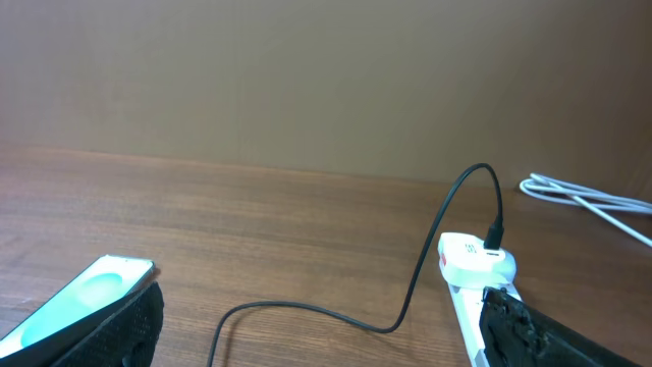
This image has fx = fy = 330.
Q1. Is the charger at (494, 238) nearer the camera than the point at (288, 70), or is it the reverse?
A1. charger at (494, 238)

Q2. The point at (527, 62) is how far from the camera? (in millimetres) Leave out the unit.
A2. 531

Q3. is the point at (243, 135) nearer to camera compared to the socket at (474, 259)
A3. Nope.

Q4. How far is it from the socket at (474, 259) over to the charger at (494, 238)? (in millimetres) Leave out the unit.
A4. 33

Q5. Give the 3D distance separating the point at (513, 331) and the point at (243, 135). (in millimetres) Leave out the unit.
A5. 602

